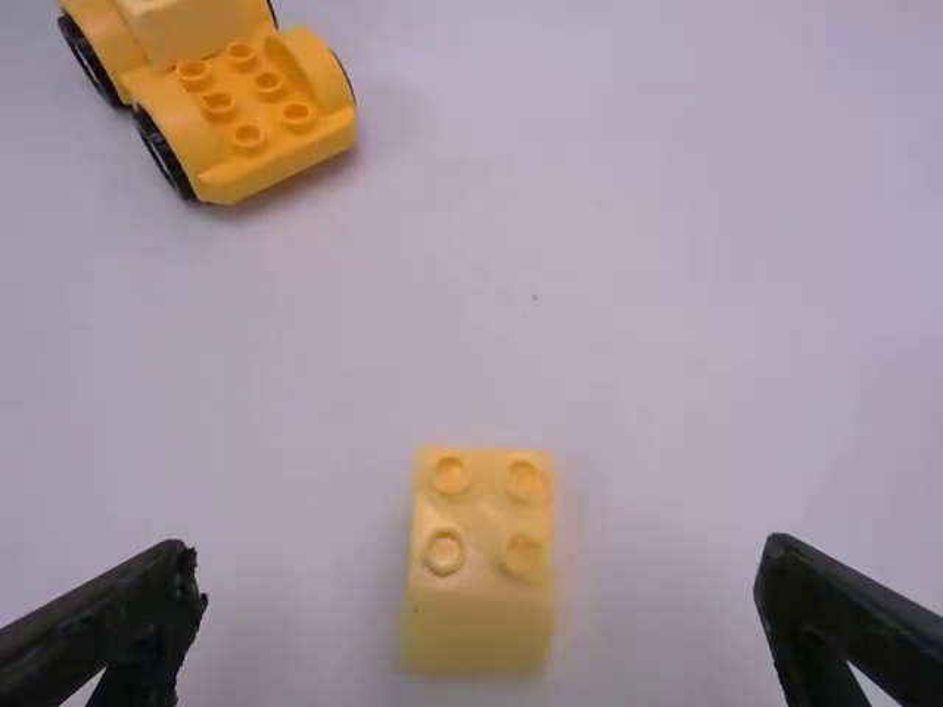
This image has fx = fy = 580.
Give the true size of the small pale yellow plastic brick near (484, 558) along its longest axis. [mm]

50 mm

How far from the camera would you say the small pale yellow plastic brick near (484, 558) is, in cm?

12.2 cm

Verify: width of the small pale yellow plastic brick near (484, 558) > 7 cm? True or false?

False

